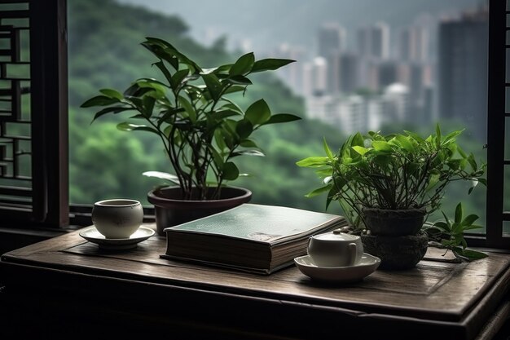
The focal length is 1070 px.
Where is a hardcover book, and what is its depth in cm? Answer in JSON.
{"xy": [249, 237], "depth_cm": 160.0}
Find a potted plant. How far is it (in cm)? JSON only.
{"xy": [194, 127], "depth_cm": 184.5}
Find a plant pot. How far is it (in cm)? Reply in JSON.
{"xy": [191, 208], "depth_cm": 181.5}
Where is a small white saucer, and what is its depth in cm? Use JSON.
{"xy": [338, 271], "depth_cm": 151.2}
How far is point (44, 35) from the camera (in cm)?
198.3
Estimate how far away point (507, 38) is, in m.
1.722
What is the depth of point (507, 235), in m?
1.753
